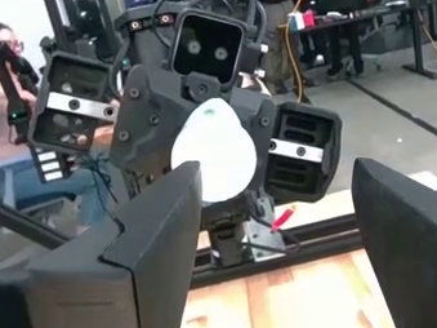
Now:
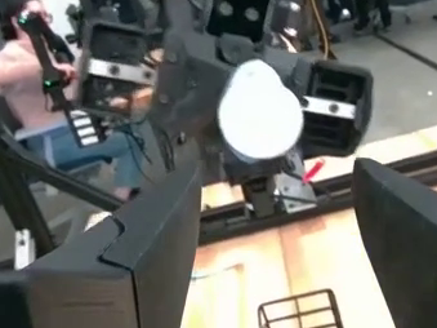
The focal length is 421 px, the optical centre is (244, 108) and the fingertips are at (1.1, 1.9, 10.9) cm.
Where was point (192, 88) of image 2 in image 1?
[154, 125]
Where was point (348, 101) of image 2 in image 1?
[316, 144]
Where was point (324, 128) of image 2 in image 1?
[291, 172]
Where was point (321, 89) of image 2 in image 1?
[289, 132]
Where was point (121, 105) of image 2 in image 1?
[80, 141]
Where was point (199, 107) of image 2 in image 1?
[159, 145]
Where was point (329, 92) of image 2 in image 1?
[297, 135]
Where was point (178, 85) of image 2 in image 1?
[140, 122]
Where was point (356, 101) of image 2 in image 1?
[324, 144]
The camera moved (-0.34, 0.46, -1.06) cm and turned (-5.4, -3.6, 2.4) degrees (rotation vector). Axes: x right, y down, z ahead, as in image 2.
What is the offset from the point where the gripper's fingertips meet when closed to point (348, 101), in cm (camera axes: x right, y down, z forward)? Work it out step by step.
Match in image 1: (316, 144)
Lens distortion: small
With the camera's turn undone = (316, 144) rotated by (5.4, 3.6, -2.4) degrees = (344, 101)
Parallax in x = 344 − 348 = -4 px, too small to triangulate
Depth by eye ≈ 27.9 cm
Right of the camera = (x − centre x) × depth ÷ focal length = (348 − 244) × 27.9 ÷ 421 = 6.9 cm
Down from the camera = (y − centre y) × depth ÷ focal length = (101 − 108) × 27.9 ÷ 421 = -0.5 cm
Offset = (right, down, depth) − fingertips = (6.9, -0.5, 27.9) − (1.1, 1.9, 10.9) = (5.8, -2.4, 17.0) cm
Is that point where the fingertips would close? no
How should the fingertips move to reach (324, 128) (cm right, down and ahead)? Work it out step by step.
Match in image 1: (291, 172)
Lens distortion: small
With the camera's turn undone = (291, 172) rotated by (5.4, 3.6, -2.4) degrees = (319, 130)
Parallax in x = 319 − 324 = -5 px, too small to triangulate
Depth by eye ≈ 28.2 cm
Right of the camera = (x − centre x) × depth ÷ focal length = (324 − 244) × 28.2 ÷ 421 = 5.4 cm
Down from the camera = (y − centre y) × depth ÷ focal length = (128 − 108) × 28.2 ÷ 421 = 1.3 cm
Offset = (right, down, depth) − fingertips = (5.4, 1.3, 28.2) − (1.1, 1.9, 10.9) = (4.3, -0.6, 17.3) cm
Is that point where the fingertips would close? no
